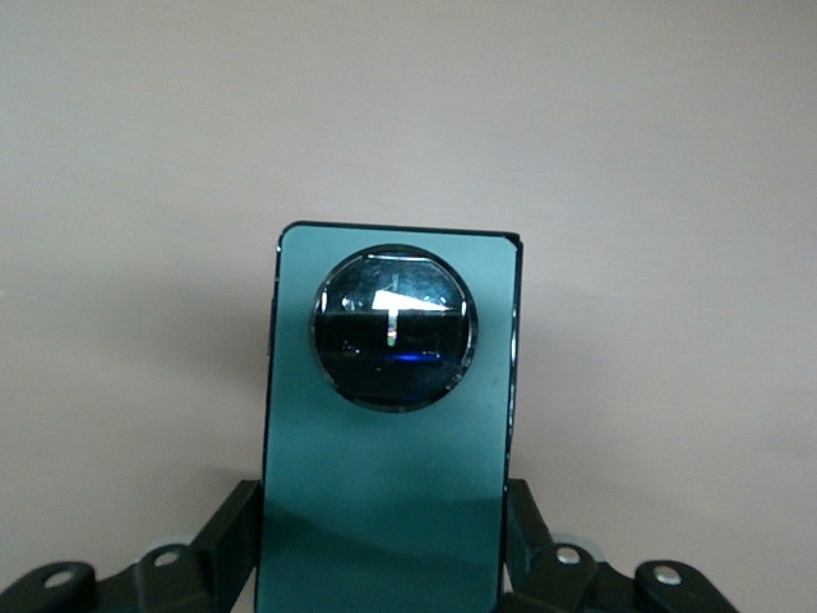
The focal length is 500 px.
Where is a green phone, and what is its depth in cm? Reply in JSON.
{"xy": [396, 319], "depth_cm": 13.5}
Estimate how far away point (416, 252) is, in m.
0.137
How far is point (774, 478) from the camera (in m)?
0.204
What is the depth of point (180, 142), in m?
0.187
